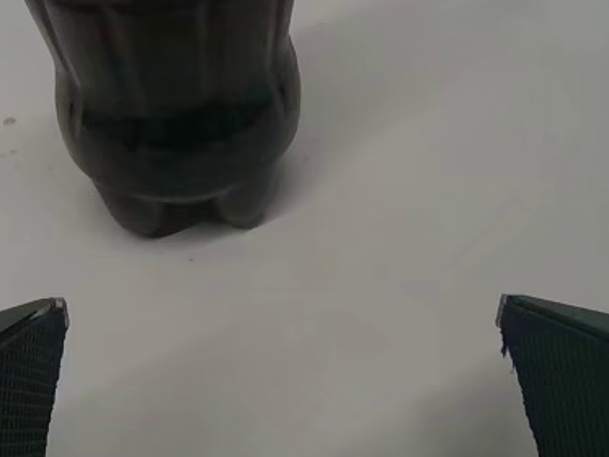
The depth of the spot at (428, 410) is 13.3 centimetres.
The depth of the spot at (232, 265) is 16.5 centimetres.
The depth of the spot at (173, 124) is 14.9 centimetres.
